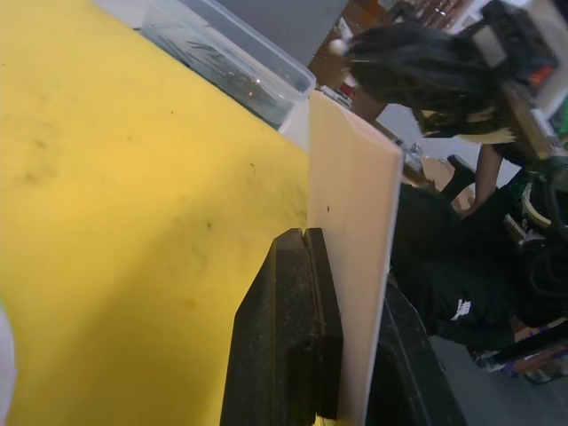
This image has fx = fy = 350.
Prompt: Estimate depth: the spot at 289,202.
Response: 0.309 m.

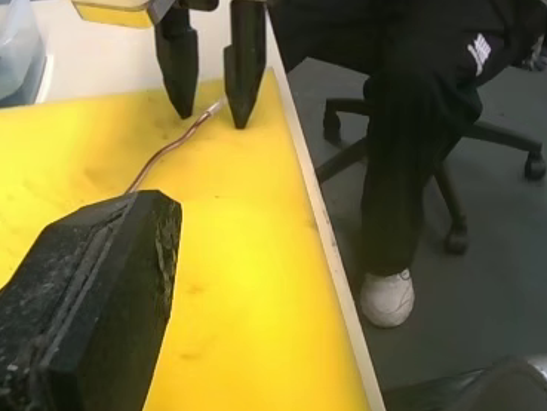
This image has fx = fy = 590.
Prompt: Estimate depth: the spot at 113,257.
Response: 0.072 m.

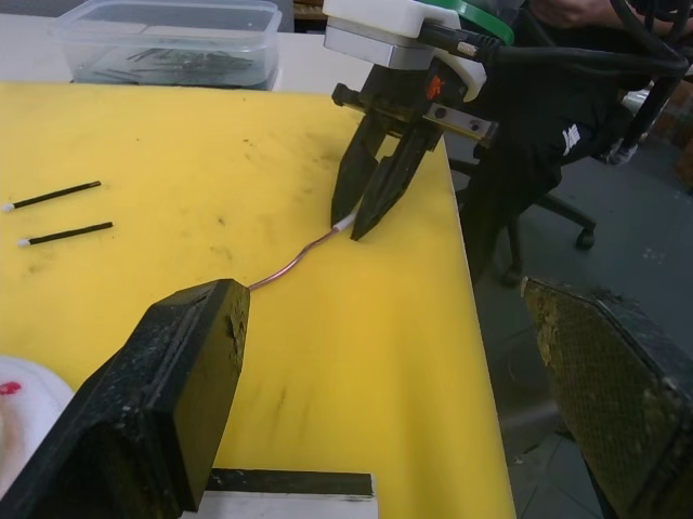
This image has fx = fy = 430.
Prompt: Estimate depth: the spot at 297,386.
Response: 0.180 m.

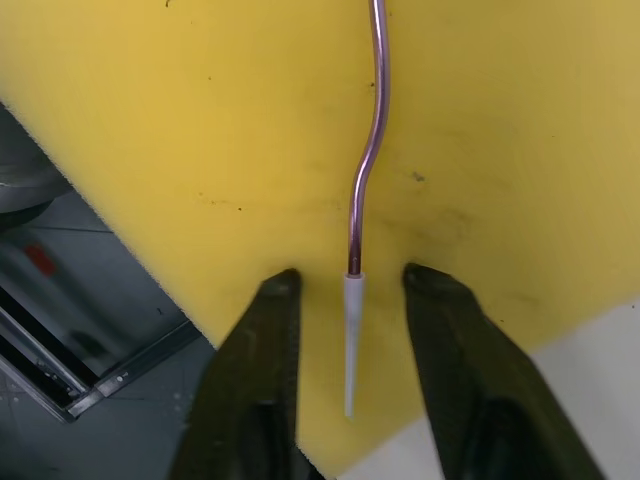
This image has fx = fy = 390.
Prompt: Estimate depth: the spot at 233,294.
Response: 0.103 m.

